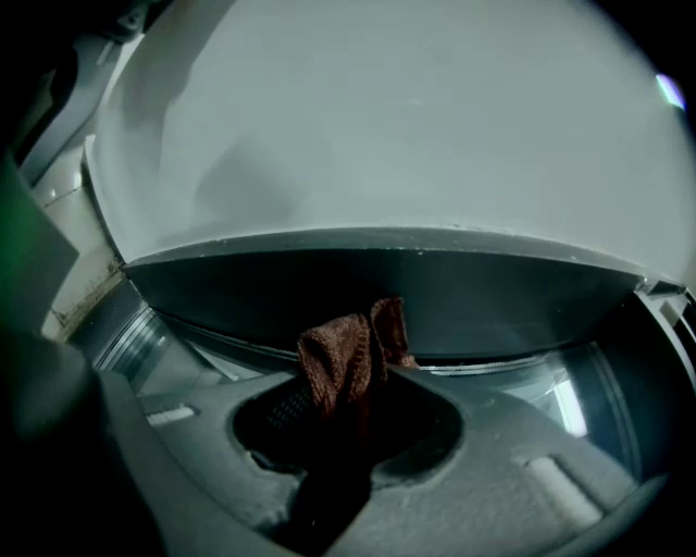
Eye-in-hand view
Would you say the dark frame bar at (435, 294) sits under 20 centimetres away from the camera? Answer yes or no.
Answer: yes
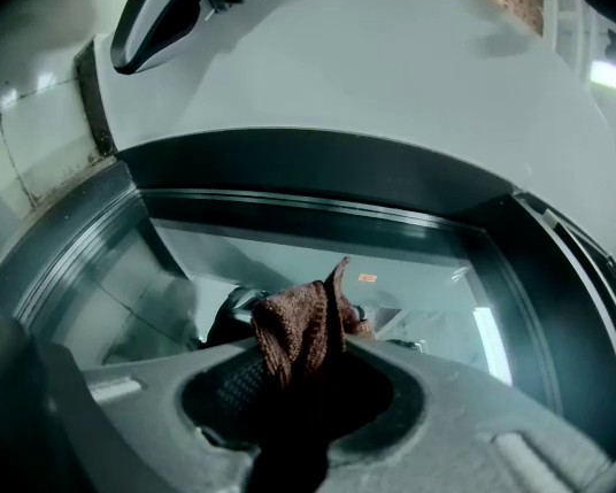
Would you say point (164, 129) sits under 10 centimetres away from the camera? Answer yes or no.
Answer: no
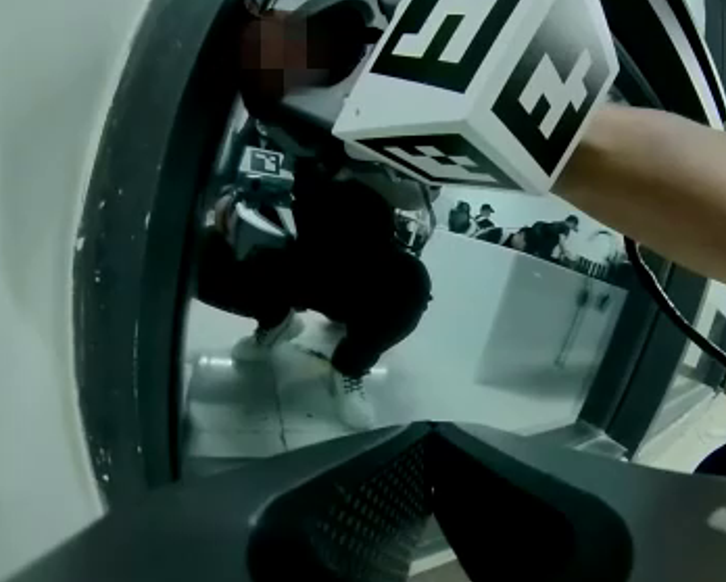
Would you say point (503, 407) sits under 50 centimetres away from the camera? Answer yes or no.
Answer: no
